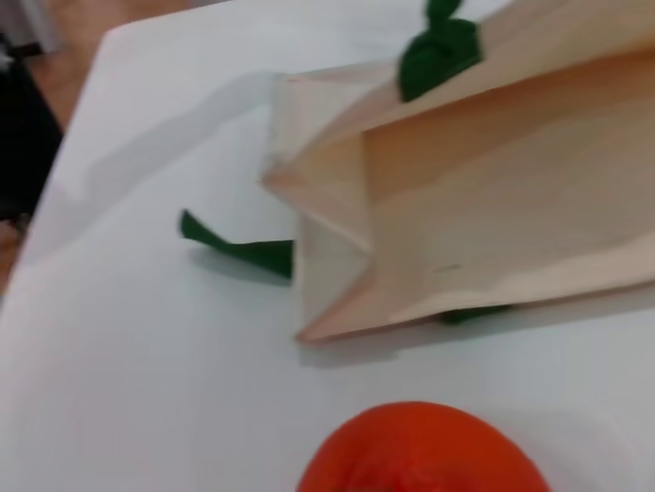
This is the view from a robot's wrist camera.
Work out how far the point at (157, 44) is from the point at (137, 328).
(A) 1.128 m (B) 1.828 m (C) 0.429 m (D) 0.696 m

(C) 0.429 m

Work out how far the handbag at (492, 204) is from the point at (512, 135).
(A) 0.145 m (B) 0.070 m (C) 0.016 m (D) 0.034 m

(B) 0.070 m

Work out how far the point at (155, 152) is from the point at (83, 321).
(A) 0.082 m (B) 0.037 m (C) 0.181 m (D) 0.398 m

(C) 0.181 m

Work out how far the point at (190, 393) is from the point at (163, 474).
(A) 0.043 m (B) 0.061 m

(A) 0.043 m

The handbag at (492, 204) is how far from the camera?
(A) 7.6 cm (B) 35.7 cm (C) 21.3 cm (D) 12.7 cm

(B) 35.7 cm

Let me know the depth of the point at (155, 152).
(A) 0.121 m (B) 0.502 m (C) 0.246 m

(B) 0.502 m

